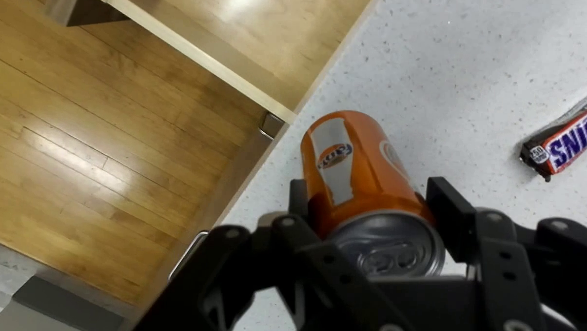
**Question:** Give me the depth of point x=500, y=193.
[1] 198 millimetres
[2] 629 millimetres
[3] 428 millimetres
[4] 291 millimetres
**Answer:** 4

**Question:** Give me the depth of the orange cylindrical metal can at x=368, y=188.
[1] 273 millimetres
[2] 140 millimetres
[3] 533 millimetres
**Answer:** 2

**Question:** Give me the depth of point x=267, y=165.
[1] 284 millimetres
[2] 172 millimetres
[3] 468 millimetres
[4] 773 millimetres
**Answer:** 1

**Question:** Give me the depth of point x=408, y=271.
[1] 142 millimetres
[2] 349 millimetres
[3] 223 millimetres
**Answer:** 1

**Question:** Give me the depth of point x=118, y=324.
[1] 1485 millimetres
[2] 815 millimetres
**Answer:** 1

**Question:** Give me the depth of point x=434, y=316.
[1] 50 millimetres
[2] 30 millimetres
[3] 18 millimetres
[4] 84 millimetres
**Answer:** 4

